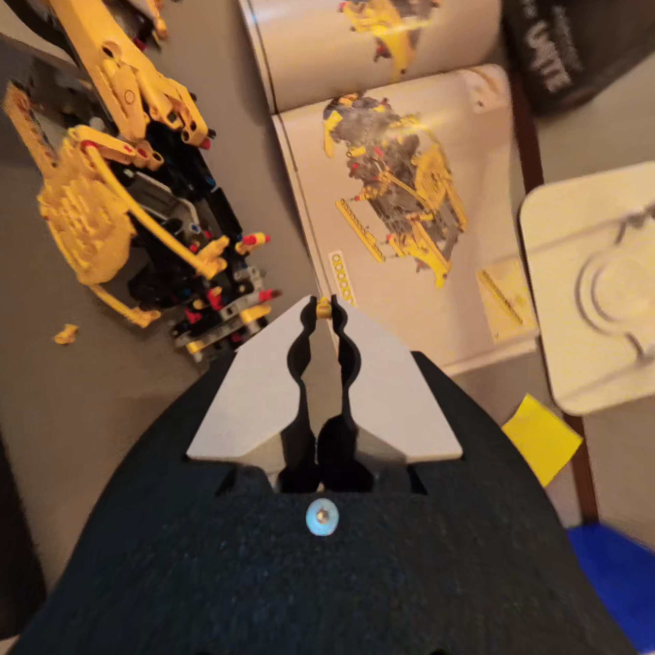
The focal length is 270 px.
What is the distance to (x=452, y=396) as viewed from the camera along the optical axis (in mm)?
79

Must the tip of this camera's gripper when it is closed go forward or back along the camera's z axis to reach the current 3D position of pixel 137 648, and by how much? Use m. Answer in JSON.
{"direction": "back", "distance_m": 0.116}

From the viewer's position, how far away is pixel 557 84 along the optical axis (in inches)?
9.07

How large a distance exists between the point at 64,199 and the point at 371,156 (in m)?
0.207

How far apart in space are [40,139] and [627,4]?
1.290 ft

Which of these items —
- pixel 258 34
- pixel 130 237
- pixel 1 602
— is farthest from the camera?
pixel 1 602

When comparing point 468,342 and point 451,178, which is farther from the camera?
point 468,342

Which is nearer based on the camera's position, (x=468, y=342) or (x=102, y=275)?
(x=102, y=275)

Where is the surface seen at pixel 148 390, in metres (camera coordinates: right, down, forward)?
(-0.157, 0.055, 0.241)

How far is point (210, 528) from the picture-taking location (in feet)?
0.157

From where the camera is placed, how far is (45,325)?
0.231m

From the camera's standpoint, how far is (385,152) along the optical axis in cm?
22.5

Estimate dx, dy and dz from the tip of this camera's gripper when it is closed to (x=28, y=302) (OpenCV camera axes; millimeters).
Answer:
(-248, -6, 76)

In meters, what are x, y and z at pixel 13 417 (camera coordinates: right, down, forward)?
(-0.264, 0.076, 0.232)

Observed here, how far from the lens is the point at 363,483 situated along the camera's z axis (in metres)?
0.230

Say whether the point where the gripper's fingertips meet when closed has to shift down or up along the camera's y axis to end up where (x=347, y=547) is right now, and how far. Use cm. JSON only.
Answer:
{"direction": "down", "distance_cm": 5.2}

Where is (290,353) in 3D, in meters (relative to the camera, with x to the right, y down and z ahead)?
(-0.013, 0.009, 0.094)

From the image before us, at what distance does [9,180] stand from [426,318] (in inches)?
14.56

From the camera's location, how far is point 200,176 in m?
0.171

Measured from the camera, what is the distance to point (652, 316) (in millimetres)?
271

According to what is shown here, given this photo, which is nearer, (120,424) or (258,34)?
(258,34)

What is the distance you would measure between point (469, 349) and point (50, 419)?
14.89 inches

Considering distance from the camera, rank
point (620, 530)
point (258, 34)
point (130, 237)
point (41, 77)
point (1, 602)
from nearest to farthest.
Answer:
point (130, 237), point (41, 77), point (258, 34), point (1, 602), point (620, 530)

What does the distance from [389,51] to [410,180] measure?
0.094m

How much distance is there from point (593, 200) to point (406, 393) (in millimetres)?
329

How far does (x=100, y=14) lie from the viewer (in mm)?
135

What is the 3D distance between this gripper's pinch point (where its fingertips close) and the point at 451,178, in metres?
0.181
